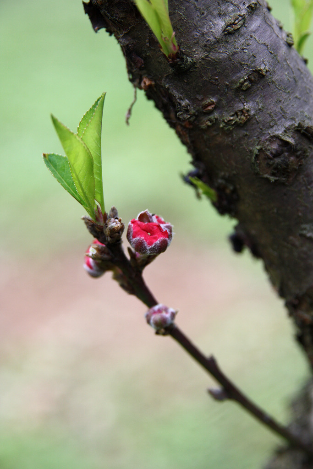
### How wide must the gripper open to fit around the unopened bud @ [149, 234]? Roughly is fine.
My estimate is 11 millimeters.

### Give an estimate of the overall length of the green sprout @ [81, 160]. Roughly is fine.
I'd guess 28 millimeters.

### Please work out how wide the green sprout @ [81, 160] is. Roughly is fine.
Looks like 13 millimeters.

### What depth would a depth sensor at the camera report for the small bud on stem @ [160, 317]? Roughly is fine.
Somewhere near 130 millimeters.

